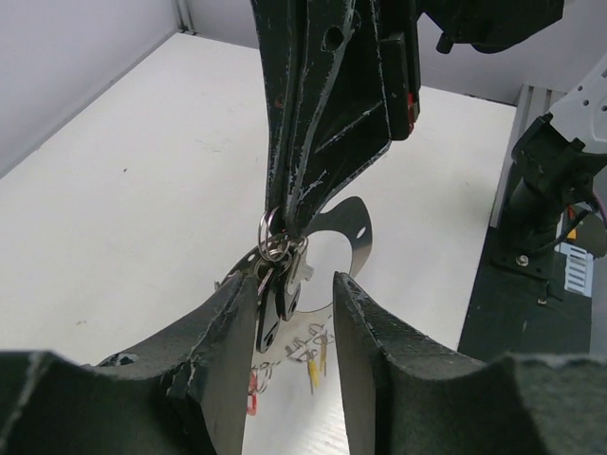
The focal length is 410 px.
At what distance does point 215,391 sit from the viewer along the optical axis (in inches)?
3.22

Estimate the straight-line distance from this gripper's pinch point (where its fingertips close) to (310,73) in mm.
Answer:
82

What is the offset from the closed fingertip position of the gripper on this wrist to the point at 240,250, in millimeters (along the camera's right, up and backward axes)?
(-78, -11, -386)

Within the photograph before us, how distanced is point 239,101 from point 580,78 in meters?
0.569

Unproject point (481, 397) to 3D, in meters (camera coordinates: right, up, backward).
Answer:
(0.016, -0.016, -0.038)

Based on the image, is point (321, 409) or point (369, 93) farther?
point (321, 409)

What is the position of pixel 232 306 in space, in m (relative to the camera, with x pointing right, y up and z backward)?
(-0.019, -0.021, -0.108)

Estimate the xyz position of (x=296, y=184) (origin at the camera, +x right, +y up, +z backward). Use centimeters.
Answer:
(-0.3, 1.8, -17.0)

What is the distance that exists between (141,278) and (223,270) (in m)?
0.103

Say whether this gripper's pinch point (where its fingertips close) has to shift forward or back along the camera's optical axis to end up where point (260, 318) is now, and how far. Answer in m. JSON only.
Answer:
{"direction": "forward", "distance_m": 0.032}

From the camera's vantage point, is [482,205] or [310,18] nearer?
[310,18]

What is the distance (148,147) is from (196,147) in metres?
0.080

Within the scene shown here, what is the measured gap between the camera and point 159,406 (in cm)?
5.1

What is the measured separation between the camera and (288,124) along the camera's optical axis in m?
0.168

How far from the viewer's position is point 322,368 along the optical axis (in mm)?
435

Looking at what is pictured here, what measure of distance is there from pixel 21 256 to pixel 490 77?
797 millimetres

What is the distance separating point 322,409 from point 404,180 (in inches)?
13.20

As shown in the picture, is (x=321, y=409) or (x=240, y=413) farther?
(x=321, y=409)

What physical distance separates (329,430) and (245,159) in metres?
0.399

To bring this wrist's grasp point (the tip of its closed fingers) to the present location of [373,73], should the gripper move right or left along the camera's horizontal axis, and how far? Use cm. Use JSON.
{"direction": "right", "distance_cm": 3.5}

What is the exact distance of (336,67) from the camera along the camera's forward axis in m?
0.165

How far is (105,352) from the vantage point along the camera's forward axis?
0.457 m

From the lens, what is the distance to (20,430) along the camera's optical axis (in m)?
0.031

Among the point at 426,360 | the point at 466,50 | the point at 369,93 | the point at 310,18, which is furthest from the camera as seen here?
the point at 466,50

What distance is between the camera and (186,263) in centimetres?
52.5

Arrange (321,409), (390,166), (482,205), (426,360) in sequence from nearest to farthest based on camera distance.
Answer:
1. (426,360)
2. (321,409)
3. (482,205)
4. (390,166)

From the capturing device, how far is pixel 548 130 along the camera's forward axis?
0.444 metres
